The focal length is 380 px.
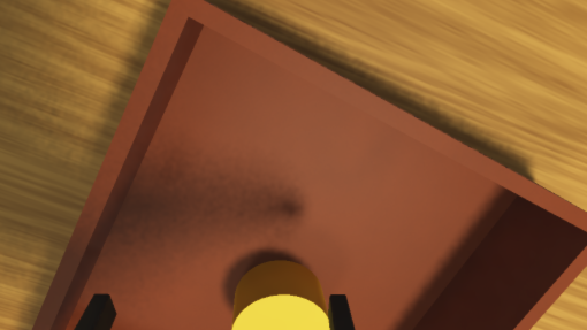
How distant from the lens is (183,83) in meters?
0.145

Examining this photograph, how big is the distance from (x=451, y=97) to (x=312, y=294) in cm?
10.1

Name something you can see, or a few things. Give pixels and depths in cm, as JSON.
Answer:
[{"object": "cap", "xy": [280, 313], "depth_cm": 15.8}, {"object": "tray", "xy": [304, 202], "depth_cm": 16.8}]

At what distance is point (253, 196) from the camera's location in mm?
165

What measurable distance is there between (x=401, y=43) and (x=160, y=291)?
0.152 metres

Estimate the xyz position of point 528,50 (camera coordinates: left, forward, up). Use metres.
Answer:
(-0.094, 0.156, 0.046)

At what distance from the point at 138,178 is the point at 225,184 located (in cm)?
3.6

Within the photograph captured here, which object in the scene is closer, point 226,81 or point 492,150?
point 226,81

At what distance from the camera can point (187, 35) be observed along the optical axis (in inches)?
4.47

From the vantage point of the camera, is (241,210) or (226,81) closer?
(226,81)

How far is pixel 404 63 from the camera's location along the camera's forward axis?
0.153 metres

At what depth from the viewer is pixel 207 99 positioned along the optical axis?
14.8cm

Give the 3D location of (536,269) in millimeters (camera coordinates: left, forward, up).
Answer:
(-93, 152, -40)

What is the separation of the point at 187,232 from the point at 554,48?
0.171 meters

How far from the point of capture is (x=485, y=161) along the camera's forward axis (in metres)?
0.125

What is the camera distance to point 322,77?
0.364ft

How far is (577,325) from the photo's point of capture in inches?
8.24
